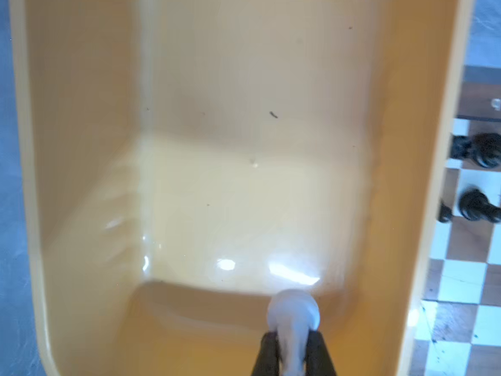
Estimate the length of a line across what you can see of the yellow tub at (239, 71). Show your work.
True span ≈ 17.0 cm
Edge pixels: (24, 189), (439, 189)
Span in pixels = 439 − 24 = 415 px
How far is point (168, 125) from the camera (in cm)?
17.3
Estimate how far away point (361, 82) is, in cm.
16.6
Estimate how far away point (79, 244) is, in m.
0.143
